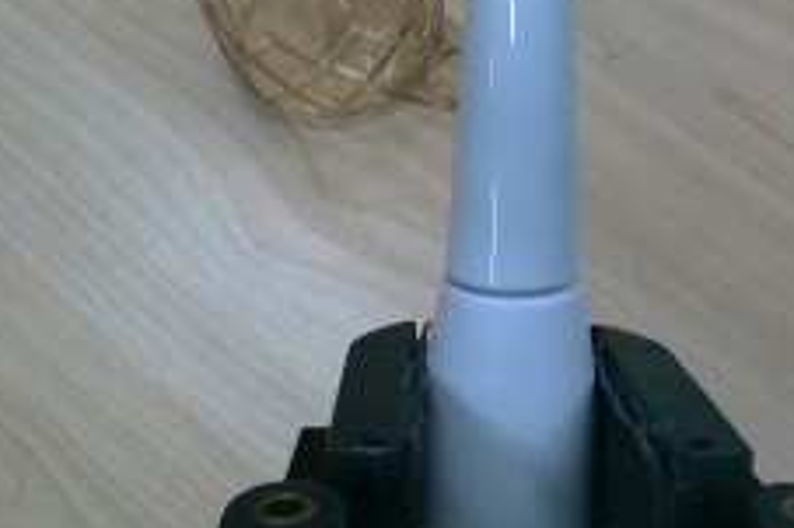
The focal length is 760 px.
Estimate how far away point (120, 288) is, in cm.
21.9
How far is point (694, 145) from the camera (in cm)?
23.1
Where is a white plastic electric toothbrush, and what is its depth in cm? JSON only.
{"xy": [505, 494], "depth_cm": 8.9}
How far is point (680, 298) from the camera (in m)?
0.213
